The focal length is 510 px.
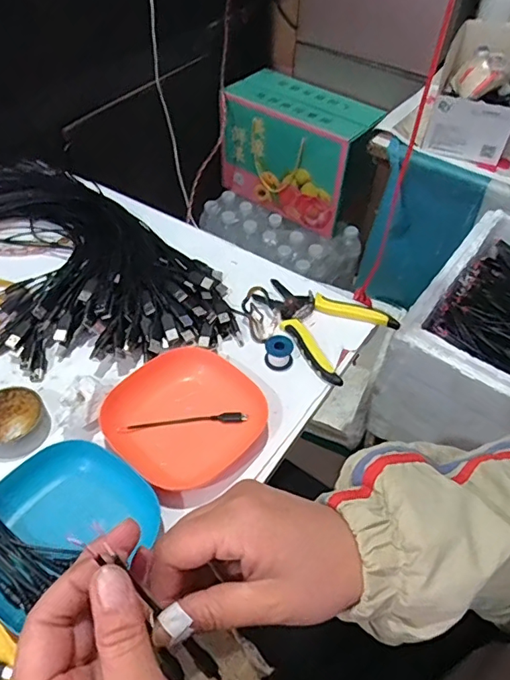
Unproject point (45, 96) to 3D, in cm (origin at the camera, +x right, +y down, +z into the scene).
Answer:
(-31.7, -37.0, 76.9)

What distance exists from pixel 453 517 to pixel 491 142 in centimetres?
66.9

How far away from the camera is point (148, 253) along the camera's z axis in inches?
24.30

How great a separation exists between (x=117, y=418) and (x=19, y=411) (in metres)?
0.099

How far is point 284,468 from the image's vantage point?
55.7 centimetres

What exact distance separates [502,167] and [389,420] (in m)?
0.432

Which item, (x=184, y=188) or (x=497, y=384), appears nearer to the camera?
(x=497, y=384)

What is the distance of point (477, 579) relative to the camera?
0.253 meters

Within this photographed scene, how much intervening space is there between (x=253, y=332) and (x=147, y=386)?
137 millimetres

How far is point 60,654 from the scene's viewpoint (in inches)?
8.41

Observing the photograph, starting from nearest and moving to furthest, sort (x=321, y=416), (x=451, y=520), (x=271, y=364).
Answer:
(x=451, y=520) < (x=271, y=364) < (x=321, y=416)

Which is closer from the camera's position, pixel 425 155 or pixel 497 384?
pixel 497 384

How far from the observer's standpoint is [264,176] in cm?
112.6

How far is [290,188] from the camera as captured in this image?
1.106 meters

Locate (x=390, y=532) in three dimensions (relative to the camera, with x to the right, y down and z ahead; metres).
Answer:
(0.070, 0.100, 0.264)

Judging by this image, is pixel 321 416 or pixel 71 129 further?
pixel 321 416

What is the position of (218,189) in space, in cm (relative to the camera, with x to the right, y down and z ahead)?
(-8.8, -36.2, 121.8)

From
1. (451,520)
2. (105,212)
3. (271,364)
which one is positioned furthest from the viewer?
(105,212)

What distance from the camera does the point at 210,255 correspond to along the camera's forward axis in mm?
661

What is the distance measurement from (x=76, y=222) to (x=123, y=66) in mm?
332

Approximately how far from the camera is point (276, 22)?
1.048m

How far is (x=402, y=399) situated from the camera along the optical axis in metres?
0.674

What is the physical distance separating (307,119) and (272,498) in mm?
913
